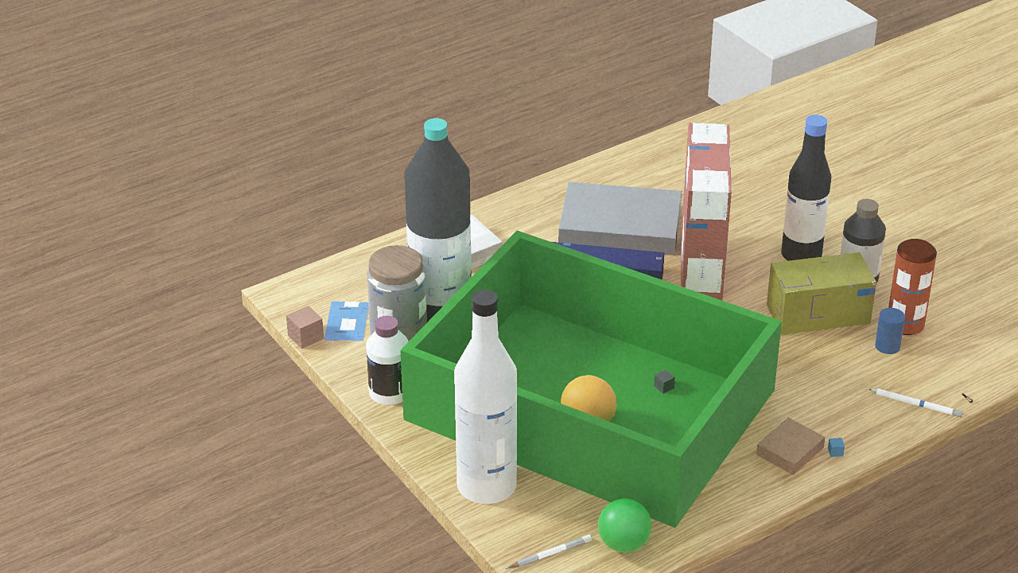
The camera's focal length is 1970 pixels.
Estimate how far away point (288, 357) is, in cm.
382.9
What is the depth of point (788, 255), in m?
2.865
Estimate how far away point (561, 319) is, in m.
2.759
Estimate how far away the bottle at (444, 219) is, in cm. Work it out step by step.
Real size: about 8.6 cm
Opposite edges: (406, 220), (470, 219)
Size in the image = sqrt((470 - 406)^2 + (220 - 219)^2) = 64 px
Distance = focal length * real size / size in the image = 1970 * 8.6 / 64 = 264.7 cm
